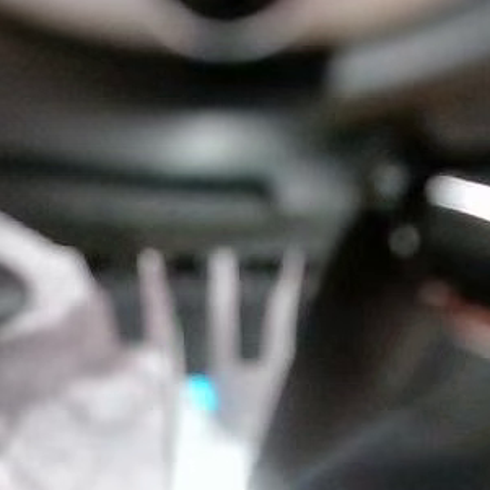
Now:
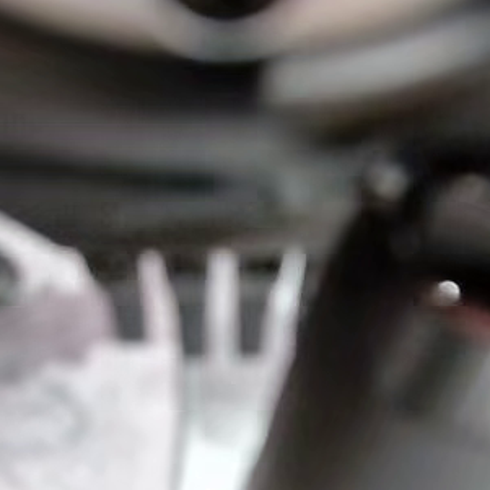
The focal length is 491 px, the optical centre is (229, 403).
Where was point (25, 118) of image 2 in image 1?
on the gripper
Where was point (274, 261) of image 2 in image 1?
on the gripper
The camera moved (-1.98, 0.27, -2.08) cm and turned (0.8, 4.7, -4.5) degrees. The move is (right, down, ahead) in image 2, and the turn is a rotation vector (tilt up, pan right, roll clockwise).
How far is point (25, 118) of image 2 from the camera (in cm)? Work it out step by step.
In image 1: it moves with the camera, so can't triangulate
Depth by eye ≈ 4.6 cm
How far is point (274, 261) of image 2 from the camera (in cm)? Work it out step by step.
In image 1: it moves with the camera, so can't triangulate
Depth by eye ≈ 12.1 cm
